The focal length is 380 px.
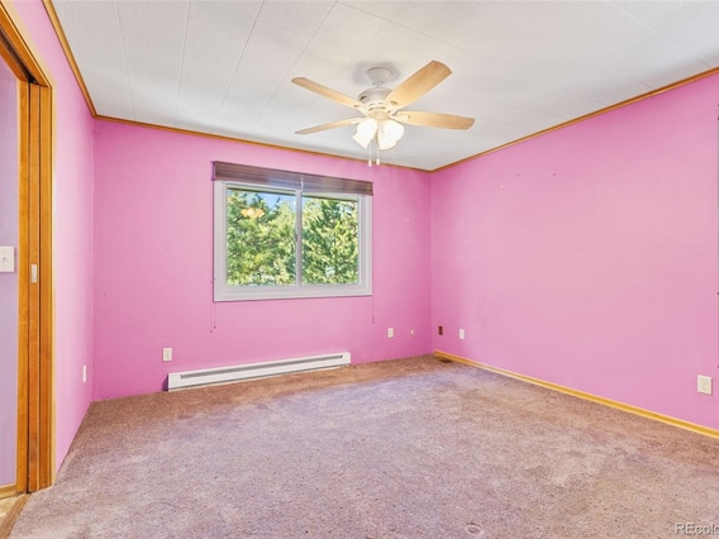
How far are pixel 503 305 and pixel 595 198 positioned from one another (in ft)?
4.35

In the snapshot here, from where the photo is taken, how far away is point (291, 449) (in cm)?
225

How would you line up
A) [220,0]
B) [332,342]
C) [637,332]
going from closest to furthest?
1. [220,0]
2. [637,332]
3. [332,342]

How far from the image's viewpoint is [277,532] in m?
1.55

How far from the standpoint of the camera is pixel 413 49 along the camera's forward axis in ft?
6.96

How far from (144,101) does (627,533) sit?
3757 mm

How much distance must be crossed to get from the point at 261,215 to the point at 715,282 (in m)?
3.61

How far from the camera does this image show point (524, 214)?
12.1 feet

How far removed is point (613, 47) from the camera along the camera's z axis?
213cm

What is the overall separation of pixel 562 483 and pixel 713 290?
1649 millimetres

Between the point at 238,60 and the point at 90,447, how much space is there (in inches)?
97.7

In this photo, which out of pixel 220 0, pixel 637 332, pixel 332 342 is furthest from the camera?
pixel 332 342

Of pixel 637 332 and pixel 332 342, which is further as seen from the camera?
pixel 332 342

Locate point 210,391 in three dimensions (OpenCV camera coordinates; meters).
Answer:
(-1.30, 1.07, 3.27)

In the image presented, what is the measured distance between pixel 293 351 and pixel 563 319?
258cm

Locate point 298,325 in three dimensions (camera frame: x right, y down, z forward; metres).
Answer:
(-0.65, 0.59, 3.93)

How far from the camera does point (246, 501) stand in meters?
1.75

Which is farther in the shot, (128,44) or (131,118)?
(131,118)

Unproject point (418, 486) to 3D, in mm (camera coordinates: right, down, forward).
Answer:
(293, 1084, 1883)

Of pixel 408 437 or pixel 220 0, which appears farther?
pixel 408 437

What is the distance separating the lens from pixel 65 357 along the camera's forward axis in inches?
83.3

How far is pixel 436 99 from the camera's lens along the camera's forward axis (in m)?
2.74

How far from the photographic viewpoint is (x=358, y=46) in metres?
2.08
